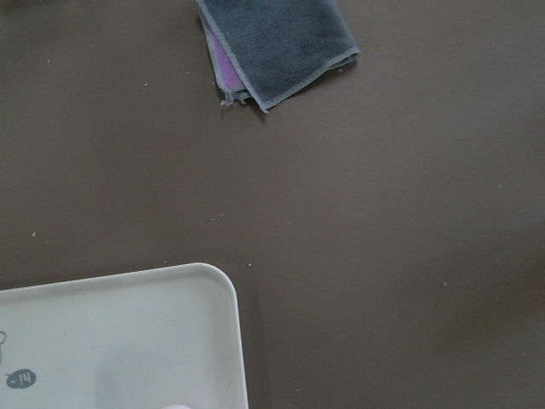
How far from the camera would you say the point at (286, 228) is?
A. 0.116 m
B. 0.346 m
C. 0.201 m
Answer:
B.
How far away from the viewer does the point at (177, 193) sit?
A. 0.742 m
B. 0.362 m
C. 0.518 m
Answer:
B.
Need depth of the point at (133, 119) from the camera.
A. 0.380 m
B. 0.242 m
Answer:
A.
